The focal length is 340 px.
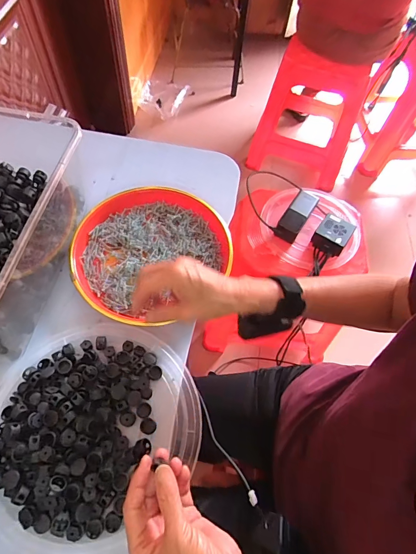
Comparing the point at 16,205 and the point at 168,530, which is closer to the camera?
the point at 168,530

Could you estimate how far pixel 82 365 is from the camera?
16.12 inches

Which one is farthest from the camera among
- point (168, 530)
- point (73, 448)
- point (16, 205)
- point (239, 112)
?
point (239, 112)

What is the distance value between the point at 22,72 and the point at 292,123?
1260 mm

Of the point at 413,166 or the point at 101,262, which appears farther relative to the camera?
the point at 413,166

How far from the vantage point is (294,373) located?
0.574 meters

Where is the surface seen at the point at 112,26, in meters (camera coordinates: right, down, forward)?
(-0.339, -0.888, 1.221)

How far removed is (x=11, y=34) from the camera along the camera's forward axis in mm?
982

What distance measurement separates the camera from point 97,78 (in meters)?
1.423

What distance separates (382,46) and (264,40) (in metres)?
1.231

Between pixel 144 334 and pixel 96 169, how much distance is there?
0.305 meters

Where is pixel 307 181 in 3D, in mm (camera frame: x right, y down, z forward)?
(456, -439, 1577)

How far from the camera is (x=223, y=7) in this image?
163.9cm

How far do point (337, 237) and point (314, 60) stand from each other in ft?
2.561

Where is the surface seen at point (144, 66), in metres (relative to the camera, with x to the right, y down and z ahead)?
(-0.333, -1.112, 1.816)

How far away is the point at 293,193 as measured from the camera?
887mm

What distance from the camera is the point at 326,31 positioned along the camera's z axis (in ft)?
4.085

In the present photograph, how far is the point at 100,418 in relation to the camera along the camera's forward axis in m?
0.376

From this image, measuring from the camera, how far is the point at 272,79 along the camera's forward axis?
1.818m

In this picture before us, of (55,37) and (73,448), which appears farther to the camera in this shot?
(55,37)

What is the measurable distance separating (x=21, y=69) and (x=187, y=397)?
1147 millimetres

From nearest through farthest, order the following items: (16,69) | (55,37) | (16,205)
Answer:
(16,205), (16,69), (55,37)

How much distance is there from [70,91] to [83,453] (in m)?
1.420
